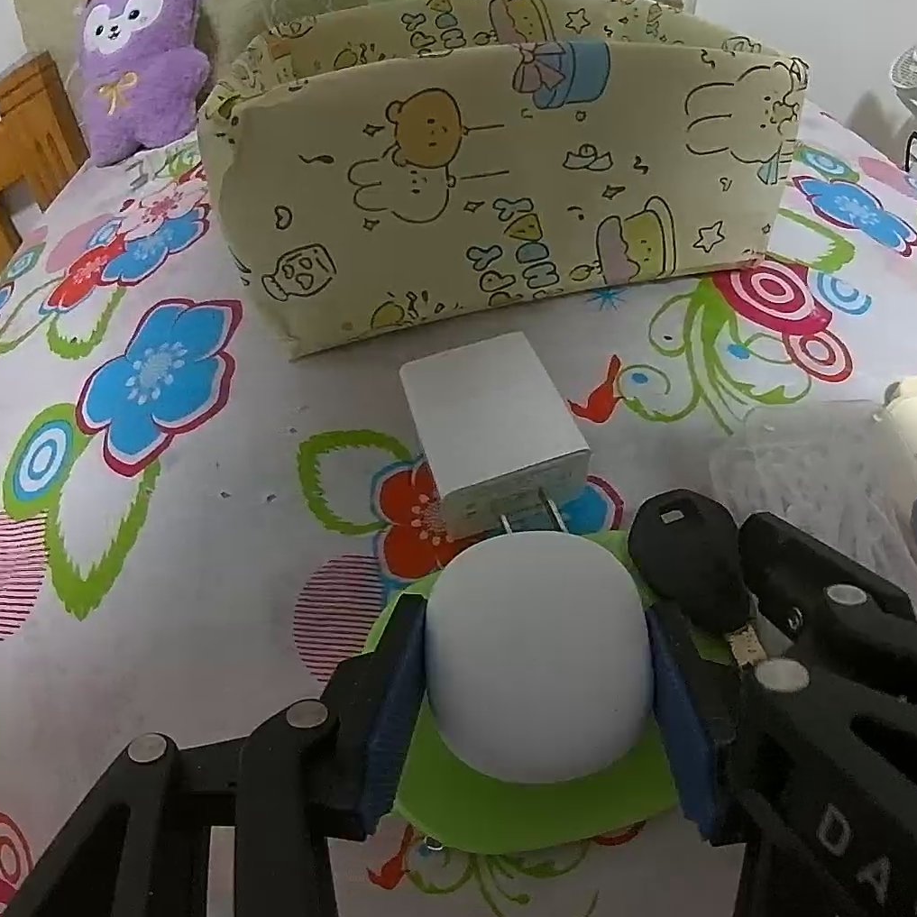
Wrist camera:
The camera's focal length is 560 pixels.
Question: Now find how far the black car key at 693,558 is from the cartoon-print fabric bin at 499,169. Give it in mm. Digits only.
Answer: 121

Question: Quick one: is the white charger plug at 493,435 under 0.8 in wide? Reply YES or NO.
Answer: NO.

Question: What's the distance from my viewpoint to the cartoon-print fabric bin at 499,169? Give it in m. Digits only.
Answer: 0.145

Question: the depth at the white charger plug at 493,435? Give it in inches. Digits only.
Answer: 5.5

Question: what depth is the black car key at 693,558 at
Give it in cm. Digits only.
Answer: 13.0

